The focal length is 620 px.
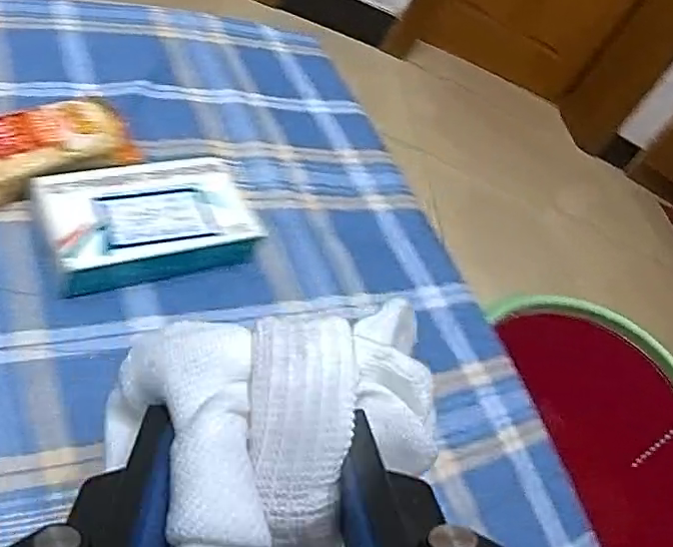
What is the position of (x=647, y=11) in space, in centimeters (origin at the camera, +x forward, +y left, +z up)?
(196.6, -120.3, 97.0)

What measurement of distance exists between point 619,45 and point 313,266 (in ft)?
7.525

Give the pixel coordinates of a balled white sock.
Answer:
(270, 437)

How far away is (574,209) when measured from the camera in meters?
1.838

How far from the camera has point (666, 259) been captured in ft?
6.607

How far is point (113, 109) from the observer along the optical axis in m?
0.299

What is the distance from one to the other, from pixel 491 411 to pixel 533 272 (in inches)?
49.73

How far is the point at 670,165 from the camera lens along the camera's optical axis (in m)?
2.285

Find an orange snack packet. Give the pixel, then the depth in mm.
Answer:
[20, 151], 228 mm

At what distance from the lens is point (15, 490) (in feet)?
0.555

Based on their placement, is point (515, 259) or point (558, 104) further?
point (558, 104)

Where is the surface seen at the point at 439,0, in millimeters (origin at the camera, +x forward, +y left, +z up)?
(1767, -336, 842)

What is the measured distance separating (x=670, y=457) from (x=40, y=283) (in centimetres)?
45.6

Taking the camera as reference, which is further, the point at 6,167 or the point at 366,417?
the point at 6,167

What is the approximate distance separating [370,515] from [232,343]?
4.4 centimetres

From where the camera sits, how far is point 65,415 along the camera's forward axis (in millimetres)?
193

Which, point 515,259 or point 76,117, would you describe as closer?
point 76,117

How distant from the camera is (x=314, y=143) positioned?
1.192 ft

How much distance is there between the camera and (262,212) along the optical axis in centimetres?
30.2
